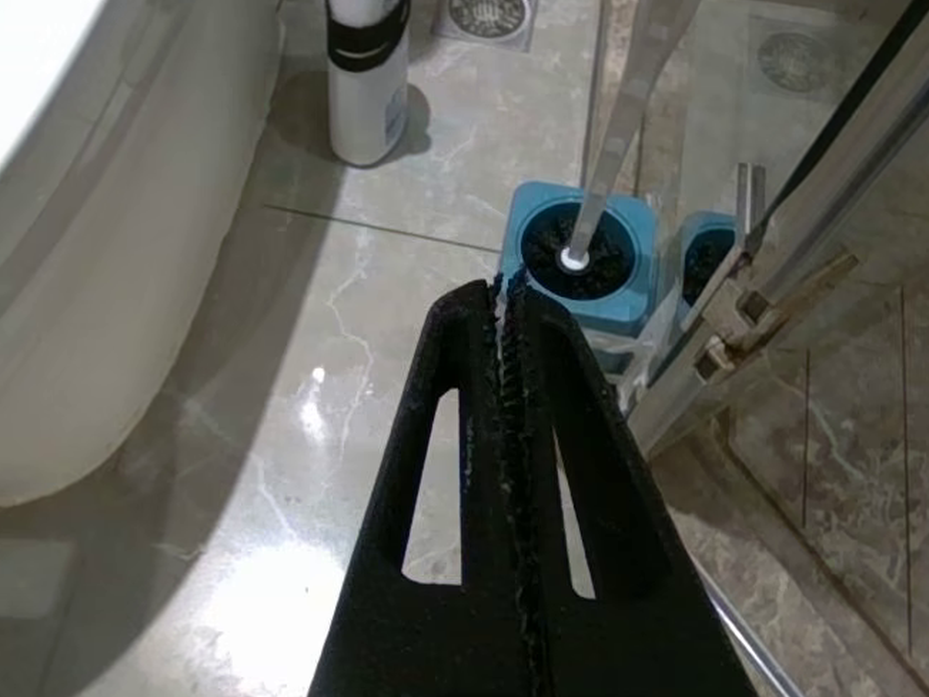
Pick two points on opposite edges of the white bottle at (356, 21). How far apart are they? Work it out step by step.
Physical size ≈ 6.6 cm
Opposite edges: (326, 21), (408, 21)
Apparent size = 408 - 326 = 82 px
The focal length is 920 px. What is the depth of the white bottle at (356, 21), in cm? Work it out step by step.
Depth = focal length * physical size / apparent size = 920 * 6.6 / 82 = 74.0 cm
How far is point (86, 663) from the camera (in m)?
0.670
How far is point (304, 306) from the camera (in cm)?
79.2
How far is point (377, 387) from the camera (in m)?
0.765
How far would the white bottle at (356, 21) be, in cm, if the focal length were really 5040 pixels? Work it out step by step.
Depth = focal length * physical size / apparent size = 5040 * 6.6 / 82 = 405.7 cm
